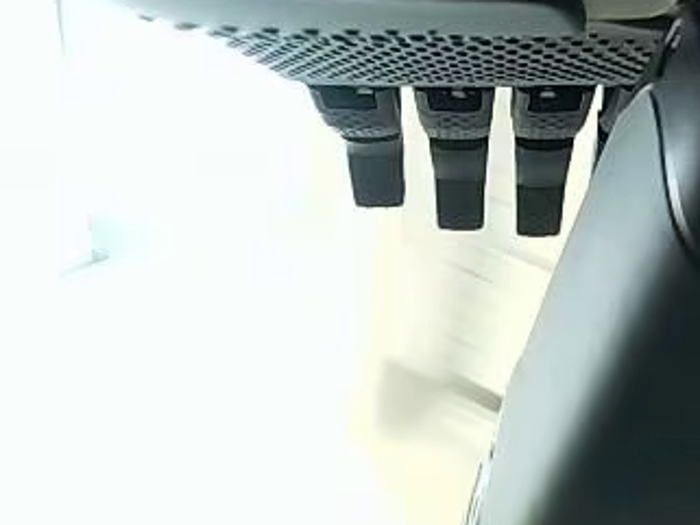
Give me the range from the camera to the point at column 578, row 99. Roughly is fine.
I'd estimate 5in.
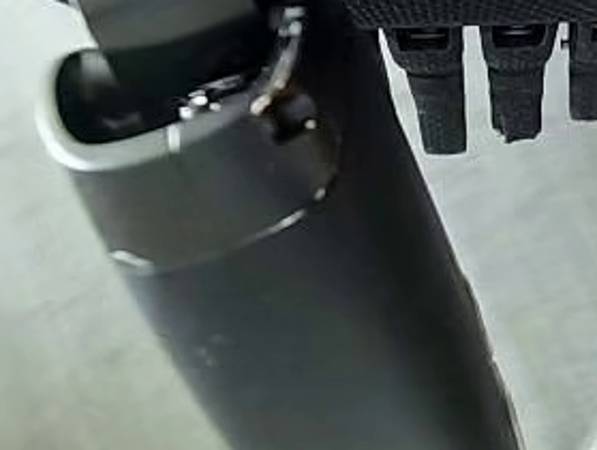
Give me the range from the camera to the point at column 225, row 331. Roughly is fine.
I'd estimate 3in.
